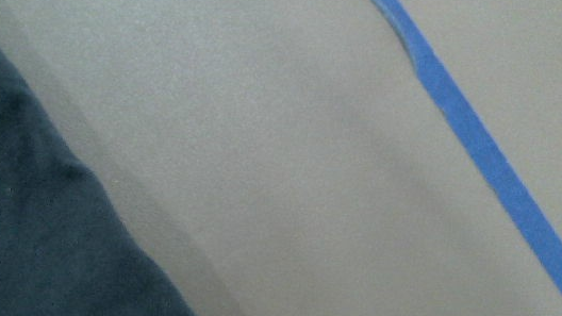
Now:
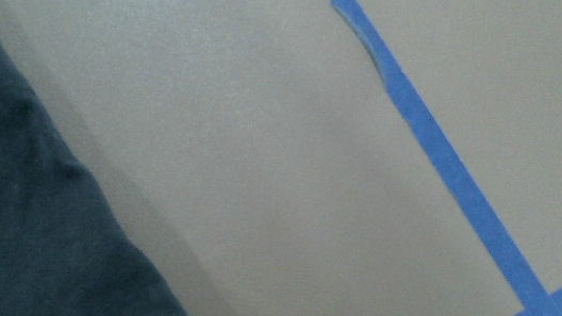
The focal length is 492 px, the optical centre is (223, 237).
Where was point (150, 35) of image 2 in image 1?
[154, 18]
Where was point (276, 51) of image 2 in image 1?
[294, 34]
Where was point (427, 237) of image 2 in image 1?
[465, 237]
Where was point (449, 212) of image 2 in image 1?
[489, 208]
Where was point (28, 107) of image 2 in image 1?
[20, 101]
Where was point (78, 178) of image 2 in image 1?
[79, 178]
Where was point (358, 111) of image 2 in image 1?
[386, 98]
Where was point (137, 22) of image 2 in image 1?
[139, 4]
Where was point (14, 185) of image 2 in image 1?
[7, 188]
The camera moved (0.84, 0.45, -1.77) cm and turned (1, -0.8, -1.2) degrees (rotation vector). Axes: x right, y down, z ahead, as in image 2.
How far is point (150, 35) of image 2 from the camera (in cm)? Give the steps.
In image 1: (154, 18)
Lens distortion: small
Without the rotation = (154, 18) rotated by (-1, 0.8, 1.2) degrees = (166, 27)
Parallax in x = 166 - 150 = 16 px
Pixels from centre = 166 - 223 = -57 px
Depth = (focal length * move right - pixels from centre * move ahead) / parallax = (492 * 0.84 - (-57) * (-1.77)) / 16 = (413.28 - 100.89) / 16 = 312.39 / 16 = 19.5 cm
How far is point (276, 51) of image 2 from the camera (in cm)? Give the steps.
In image 1: (294, 34)
Lens distortion: small
Without the rotation = (294, 34) rotated by (-1, 0.8, 1.2) degrees = (305, 45)
Parallax in x = 305 - 276 = 29 px
Pixels from centre = 305 - 223 = 82 px
Depth = (focal length * move right - pixels from centre * move ahead) / parallax = (492 * 0.84 - 82 * (-1.77)) / 29 = (413.28 - (-145.14)) / 29 = 558.42 / 29 = 19.3 cm
